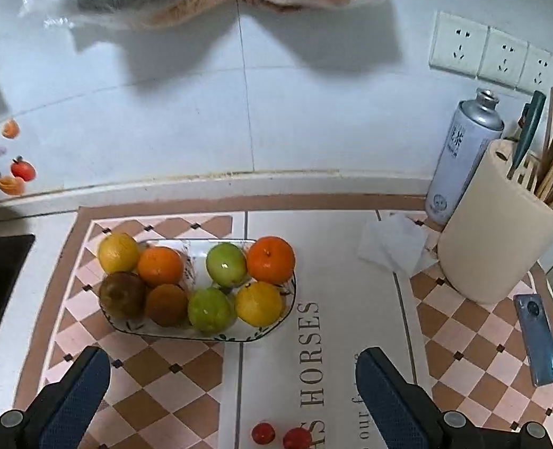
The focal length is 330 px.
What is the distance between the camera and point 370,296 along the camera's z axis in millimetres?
443

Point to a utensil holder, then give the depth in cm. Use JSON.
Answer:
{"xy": [499, 228], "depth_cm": 34.9}

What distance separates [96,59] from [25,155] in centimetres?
25.5

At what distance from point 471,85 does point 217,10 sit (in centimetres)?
38.3

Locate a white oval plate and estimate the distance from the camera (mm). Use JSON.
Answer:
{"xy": [259, 332], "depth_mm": 384}

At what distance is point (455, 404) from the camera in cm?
33.4

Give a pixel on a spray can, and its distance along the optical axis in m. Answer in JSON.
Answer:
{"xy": [465, 154], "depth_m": 0.427}

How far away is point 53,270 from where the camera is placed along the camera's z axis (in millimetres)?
467

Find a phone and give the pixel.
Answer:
(539, 340)

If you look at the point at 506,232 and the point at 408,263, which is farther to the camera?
the point at 408,263

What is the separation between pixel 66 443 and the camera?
6.0 cm

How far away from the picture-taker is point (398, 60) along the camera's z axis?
1.315 ft

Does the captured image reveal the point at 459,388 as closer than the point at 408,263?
Yes

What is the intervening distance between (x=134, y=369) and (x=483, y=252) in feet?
1.61

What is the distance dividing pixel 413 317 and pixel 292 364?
7.23 inches

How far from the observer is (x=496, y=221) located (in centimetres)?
35.1

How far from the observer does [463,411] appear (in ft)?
1.07

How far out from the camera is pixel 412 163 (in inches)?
21.30

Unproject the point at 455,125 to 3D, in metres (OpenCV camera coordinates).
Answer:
(0.273, -0.154, 0.428)

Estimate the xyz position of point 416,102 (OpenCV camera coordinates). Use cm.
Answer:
(21.9, -19.1, 45.0)

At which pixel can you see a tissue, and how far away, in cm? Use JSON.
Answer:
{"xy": [391, 239], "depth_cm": 49.6}

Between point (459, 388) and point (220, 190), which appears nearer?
point (459, 388)
